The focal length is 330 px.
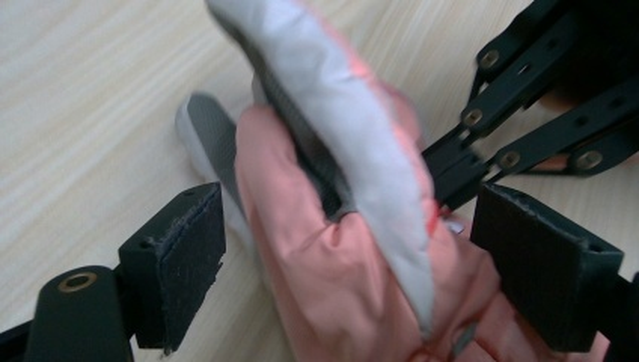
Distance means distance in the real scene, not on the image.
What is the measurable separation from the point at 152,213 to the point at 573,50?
0.175 m

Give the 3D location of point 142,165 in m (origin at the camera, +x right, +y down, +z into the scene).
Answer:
(-0.085, -0.008, 0.157)

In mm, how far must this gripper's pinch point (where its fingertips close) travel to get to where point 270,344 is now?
71

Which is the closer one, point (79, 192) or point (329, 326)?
point (329, 326)

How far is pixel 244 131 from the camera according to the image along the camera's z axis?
97 millimetres

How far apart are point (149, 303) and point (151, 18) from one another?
19.1cm

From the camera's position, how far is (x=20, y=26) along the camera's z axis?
176 mm

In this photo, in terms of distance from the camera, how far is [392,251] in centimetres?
8.3

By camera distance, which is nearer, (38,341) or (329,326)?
(38,341)

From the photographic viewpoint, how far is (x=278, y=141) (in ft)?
0.308

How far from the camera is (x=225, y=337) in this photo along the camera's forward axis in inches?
5.27

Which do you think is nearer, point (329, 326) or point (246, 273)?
point (329, 326)

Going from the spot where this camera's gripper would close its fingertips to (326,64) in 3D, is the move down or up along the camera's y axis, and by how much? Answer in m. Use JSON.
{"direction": "up", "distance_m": 0.038}

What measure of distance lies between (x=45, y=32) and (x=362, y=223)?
0.678 feet

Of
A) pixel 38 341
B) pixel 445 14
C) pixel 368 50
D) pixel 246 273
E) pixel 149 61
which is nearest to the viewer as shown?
pixel 38 341

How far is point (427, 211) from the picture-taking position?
90 millimetres

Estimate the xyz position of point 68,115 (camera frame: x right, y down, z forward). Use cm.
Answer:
(-12.4, -3.3, 16.0)

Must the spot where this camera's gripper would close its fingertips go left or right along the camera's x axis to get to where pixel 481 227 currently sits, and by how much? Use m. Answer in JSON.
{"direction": "right", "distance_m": 0.035}

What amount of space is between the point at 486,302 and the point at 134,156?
0.158 metres

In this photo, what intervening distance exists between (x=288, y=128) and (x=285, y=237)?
32 mm

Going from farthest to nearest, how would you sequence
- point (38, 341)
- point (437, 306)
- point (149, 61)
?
point (149, 61), point (437, 306), point (38, 341)

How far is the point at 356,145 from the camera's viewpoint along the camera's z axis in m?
0.085

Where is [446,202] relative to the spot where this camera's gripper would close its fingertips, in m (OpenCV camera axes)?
(0.041, 0.001, 0.016)

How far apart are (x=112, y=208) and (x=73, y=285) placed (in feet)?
0.320

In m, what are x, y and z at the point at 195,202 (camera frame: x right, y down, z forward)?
(-0.031, 0.005, 0.080)

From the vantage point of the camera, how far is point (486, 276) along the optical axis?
3.21 inches

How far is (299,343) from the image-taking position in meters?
0.097
